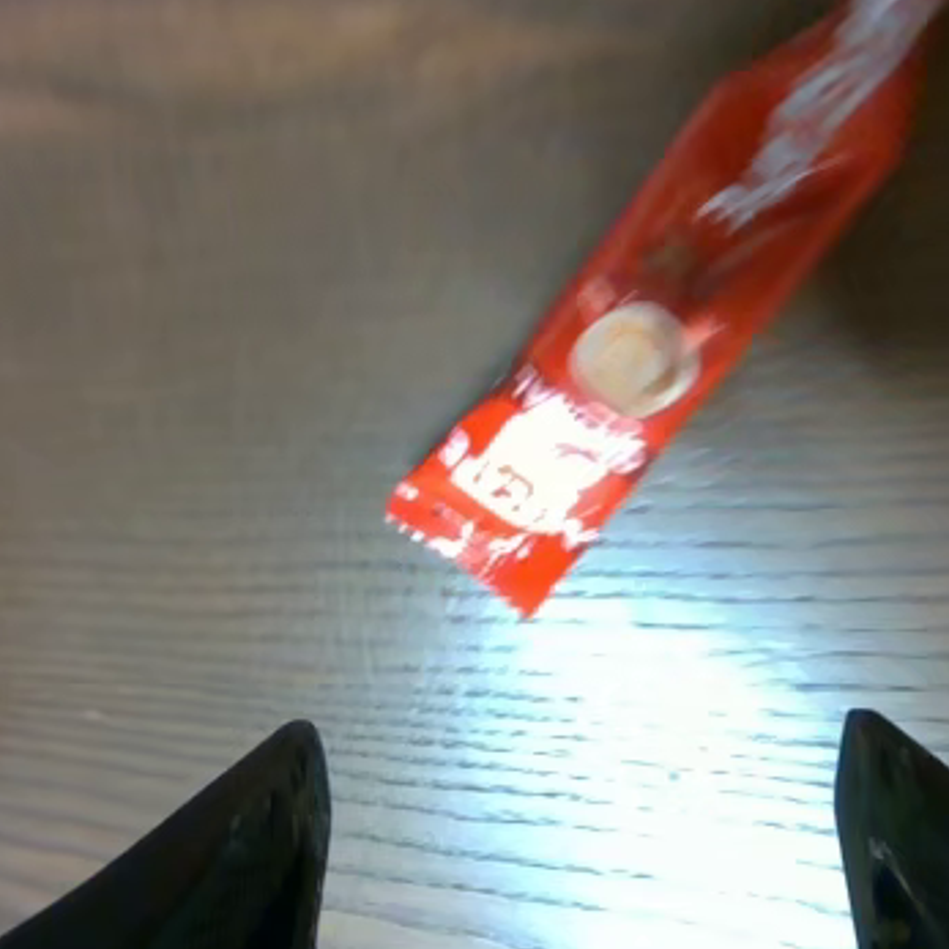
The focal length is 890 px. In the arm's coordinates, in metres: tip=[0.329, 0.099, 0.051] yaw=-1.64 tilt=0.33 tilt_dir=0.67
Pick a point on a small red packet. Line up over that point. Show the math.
Small red packet: at (780, 159)
Going straight down, the gripper lands at: (656, 596)
Offset right in the image ≈ 0.018 m
Offset up in the image ≈ 0.072 m
Image right, in the arm's axes = (cos(yaw), sin(yaw)) = (cos(-1.64), sin(-1.64)) = (-0.069, -0.998)
Image up, in the arm's axes = (-sin(yaw), cos(yaw)) = (0.998, -0.069)
Move = offset right × image right + offset up × image up = 0.018 × (-0.069, -0.998) + 0.072 × (0.998, -0.069) = (0.071, -0.023) m
New position = tip + move = (0.329, 0.099) + (0.071, -0.023) = (0.400, 0.076) m
Length of the move = √(0.071² + (-0.023)²) = 0.075 m
Lined up before moving (within 0.02 m)? 0.075 ≥ 0.02, so no
